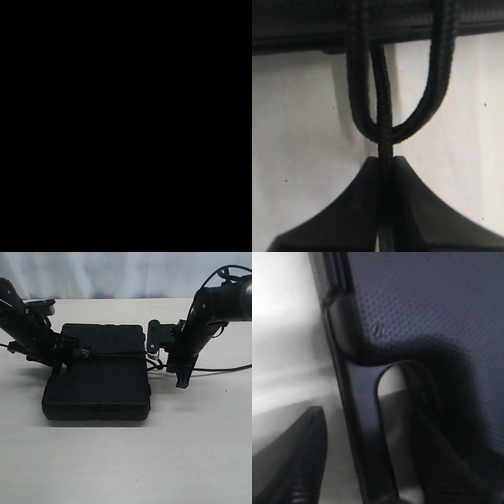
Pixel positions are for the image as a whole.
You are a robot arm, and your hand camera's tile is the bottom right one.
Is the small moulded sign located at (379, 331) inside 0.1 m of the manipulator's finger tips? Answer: yes
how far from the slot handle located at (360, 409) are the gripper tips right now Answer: Distance is 2.1 cm.
